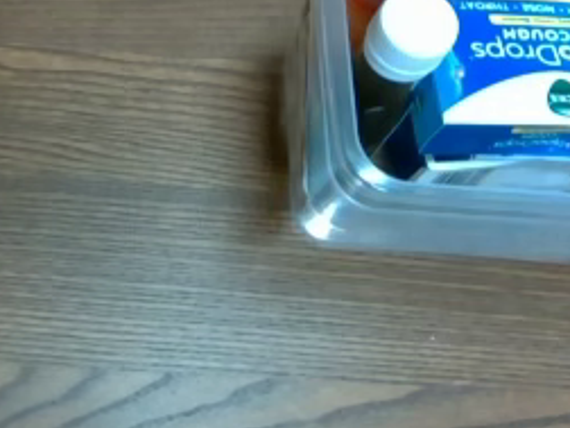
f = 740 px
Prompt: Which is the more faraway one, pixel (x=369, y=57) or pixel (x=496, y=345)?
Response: Pixel (x=496, y=345)

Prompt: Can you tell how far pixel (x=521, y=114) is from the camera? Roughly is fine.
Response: About 33 cm

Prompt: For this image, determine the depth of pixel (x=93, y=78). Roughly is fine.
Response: About 36 cm

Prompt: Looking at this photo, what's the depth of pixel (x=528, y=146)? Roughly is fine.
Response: About 35 cm

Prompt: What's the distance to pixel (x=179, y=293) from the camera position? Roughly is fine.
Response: About 34 cm

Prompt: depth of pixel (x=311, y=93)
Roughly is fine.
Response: About 32 cm

